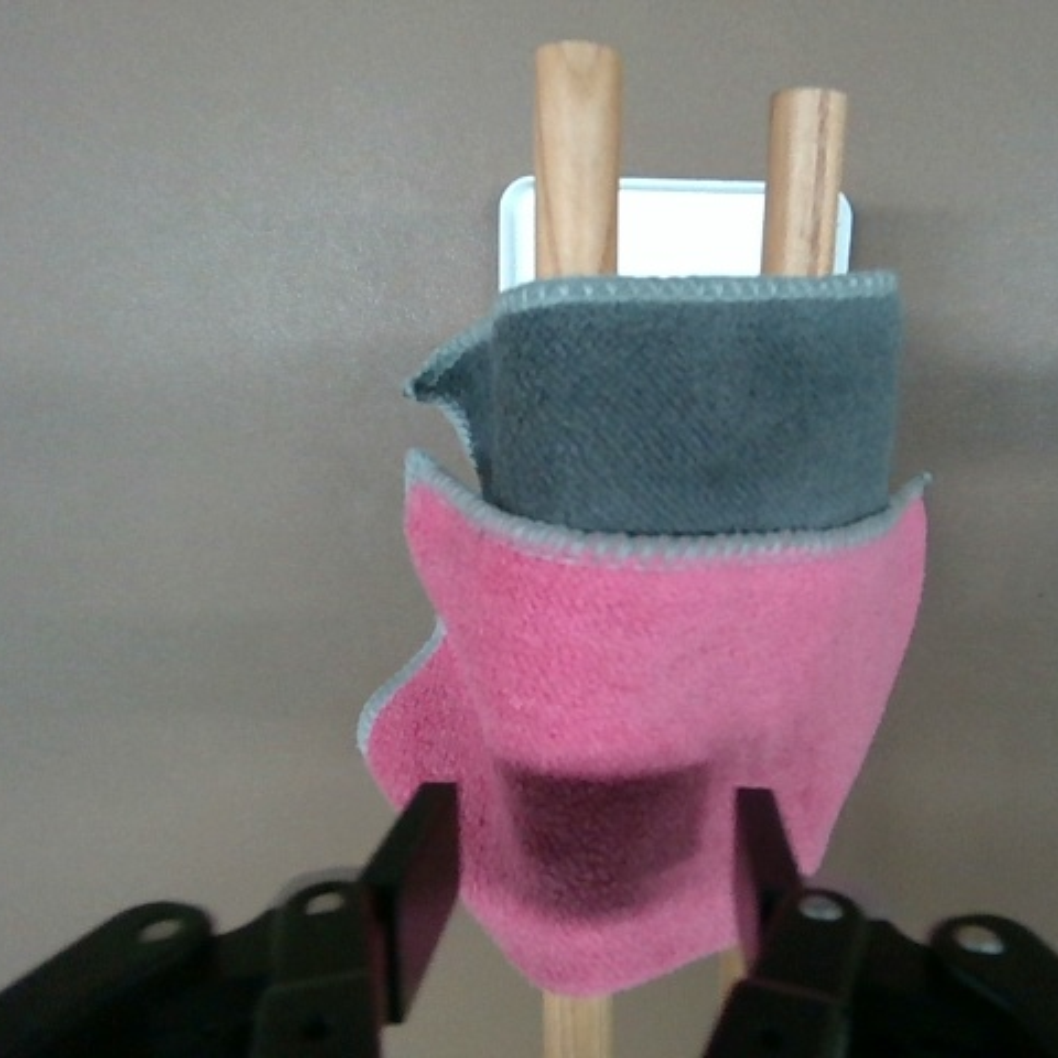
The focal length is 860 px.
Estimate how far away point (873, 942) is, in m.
0.113
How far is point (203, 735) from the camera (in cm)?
30.9
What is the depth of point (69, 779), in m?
0.313
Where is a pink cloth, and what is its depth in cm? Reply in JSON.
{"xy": [609, 682], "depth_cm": 15.1}
